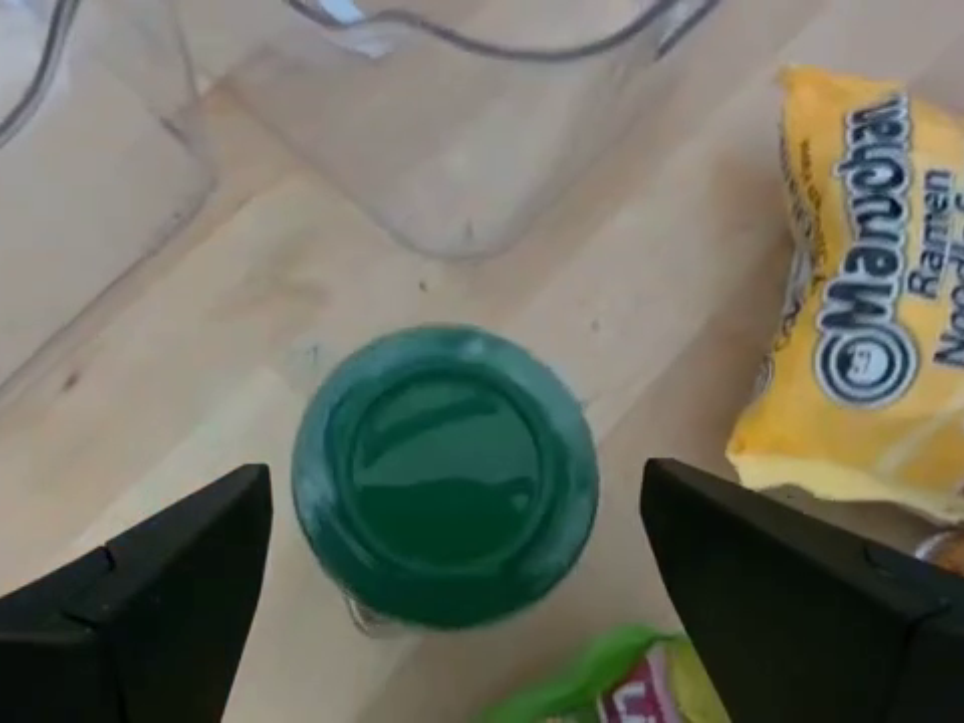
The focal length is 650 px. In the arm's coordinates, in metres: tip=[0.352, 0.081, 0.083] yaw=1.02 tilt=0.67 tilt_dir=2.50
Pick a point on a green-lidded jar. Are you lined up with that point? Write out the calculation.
Green-lidded jar: at (444, 476)
Spot straight below the gripper: (451, 481)
Gap right in the image ≈ -0.003 m
Gap up in the image ≈ -0.002 m
Image right, in the arm's axes = (cos(yaw), sin(yaw)) = (cos(1.02), sin(1.02)) = (0.523, 0.852)
Image up, in the arm's axes = (-sin(yaw), cos(yaw)) = (-0.852, 0.523)
Move = gap right × image right + gap up × image up = -0.003 × (0.523, 0.852) + (-0.002) × (-0.852, 0.523) = (0.000, -0.004) m
New position = tip + move = (0.352, 0.081) + (0.000, -0.004) = (0.352, 0.077) m
Distance to move = √(0.000² + (-0.004)²) = 0.004 m
Lined up (within 0.02 m)? 0.004 < 0.02, so yes
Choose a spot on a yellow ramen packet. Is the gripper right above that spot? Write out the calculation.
Yellow ramen packet: at (898, 302)
Spot straight below the gripper: (451, 481)
Gap right in the image ≈ 0.123 m
Gap up in the image ≈ 0.052 m
Image right, in the arm's axes = (cos(yaw), sin(yaw)) = (cos(1.02), sin(1.02)) = (0.523, 0.852)
Image up, in the arm's axes = (-sin(yaw), cos(yaw)) = (-0.852, 0.523)
Move = gap right × image right + gap up × image up = 0.123 × (0.523, 0.852) + 0.052 × (-0.852, 0.523) = (0.020, 0.132) m
New position = tip + move = (0.352, 0.081) + (0.020, 0.132) = (0.372, 0.213) m
Distance to move = √(0.020² + 0.132²) = 0.134 m
Lined up (within 0.02 m)? 0.134 ≥ 0.02, so no
